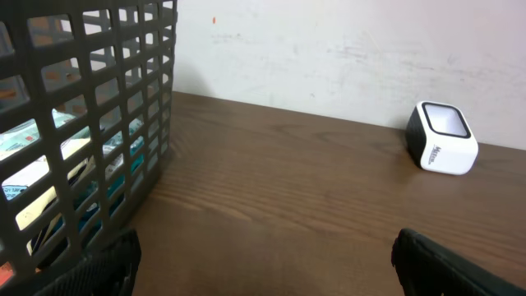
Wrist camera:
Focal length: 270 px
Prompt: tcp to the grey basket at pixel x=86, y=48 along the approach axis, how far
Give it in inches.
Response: ~3.7 inches.

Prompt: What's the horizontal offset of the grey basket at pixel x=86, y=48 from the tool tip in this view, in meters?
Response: Left by 0.104 meters.

